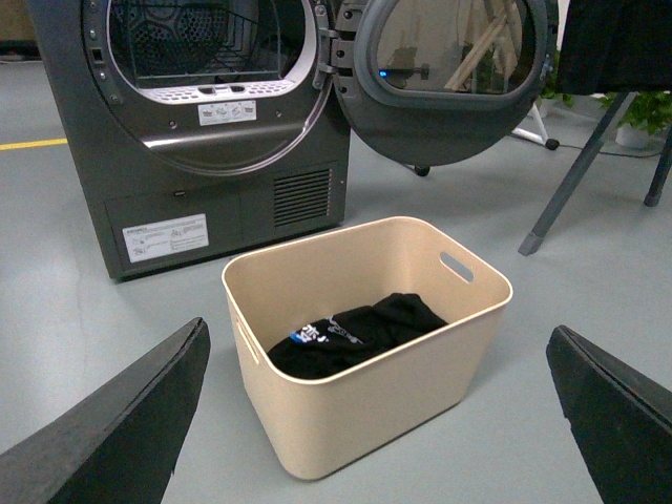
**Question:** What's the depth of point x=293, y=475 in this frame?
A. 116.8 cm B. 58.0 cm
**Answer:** B

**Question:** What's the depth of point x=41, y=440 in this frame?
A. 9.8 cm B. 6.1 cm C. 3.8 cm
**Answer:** B

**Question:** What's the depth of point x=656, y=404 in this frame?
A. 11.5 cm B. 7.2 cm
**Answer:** B

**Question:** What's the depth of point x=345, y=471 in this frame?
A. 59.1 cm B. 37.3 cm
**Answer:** A

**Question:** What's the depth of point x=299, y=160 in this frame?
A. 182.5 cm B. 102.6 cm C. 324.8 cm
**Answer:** B

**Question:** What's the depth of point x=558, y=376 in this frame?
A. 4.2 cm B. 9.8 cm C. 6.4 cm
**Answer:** B

